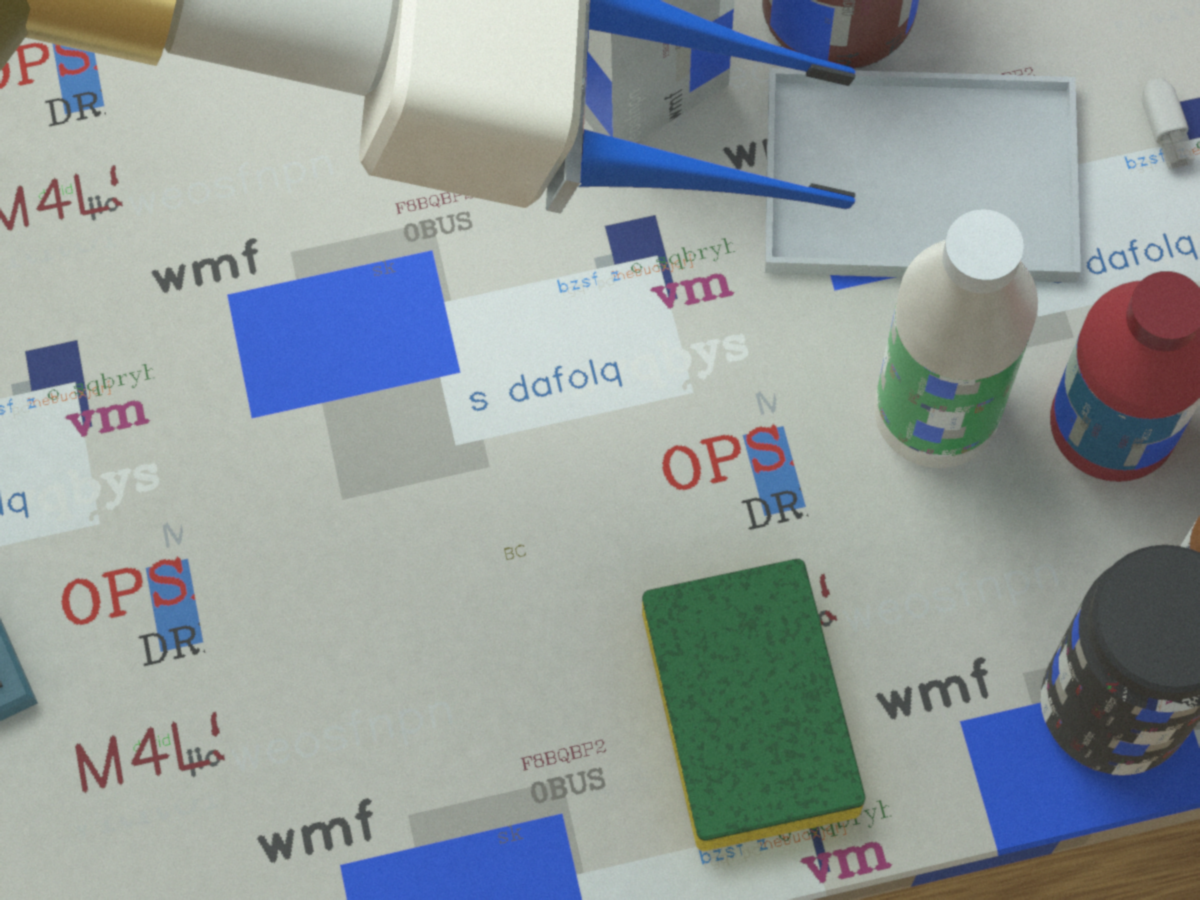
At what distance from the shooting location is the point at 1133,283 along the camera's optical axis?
1080mm

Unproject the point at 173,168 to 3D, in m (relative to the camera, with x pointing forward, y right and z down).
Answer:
(1.211, -0.200, -0.132)

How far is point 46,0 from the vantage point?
826 mm

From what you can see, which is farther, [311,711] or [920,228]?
[920,228]

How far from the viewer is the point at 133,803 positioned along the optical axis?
3.618ft

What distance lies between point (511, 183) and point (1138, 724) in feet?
1.134

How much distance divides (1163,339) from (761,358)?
20.5 centimetres

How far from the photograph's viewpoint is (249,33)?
84.6 centimetres

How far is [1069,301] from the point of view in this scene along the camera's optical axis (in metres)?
1.180

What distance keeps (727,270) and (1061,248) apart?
154 mm

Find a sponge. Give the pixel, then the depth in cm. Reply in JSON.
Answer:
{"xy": [752, 705], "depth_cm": 108.6}

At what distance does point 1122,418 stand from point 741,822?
9.14 inches

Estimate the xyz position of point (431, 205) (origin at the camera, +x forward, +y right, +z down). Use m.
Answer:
(1.202, -0.078, -0.114)

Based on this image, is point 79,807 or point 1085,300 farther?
point 1085,300

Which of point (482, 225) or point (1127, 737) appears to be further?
point (482, 225)

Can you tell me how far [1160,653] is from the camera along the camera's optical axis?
988 millimetres

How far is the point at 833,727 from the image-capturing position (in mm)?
1082

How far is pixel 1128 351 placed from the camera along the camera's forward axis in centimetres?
105.5
